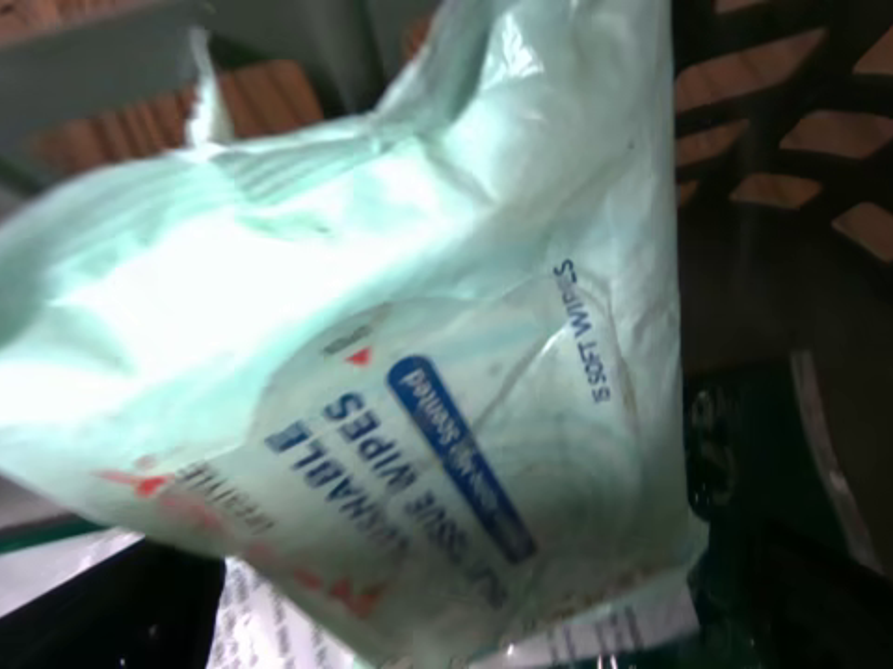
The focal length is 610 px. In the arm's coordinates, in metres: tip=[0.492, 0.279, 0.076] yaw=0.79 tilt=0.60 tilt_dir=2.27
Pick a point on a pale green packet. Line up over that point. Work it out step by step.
Pale green packet: pixel (306, 344)
Spot straight below the gripper: (471, 548)
Error right in the picture ~ -0.018 m
Error up in the picture ~ 0.027 m
Picture right, in the arm's axes = (cos(yaw), sin(yaw)) = (cos(0.79), sin(0.79)) = (0.704, 0.710)
Picture up, in the arm's axes = (-sin(yaw), cos(yaw)) = (-0.710, 0.704)
Move = error right * picture right + error up * picture up = -0.018 * (0.704, 0.710) + 0.027 * (-0.710, 0.704) = (-0.032, 0.006) m
New position = tip + move = (0.492, 0.279) + (-0.032, 0.006) = (0.460, 0.285) m
Length of the move = sqrt((-0.032)**2 + 0.006**2) = 0.033 m
Already lined up (within 0.02 m)? 0.033 >= 0.02, so no
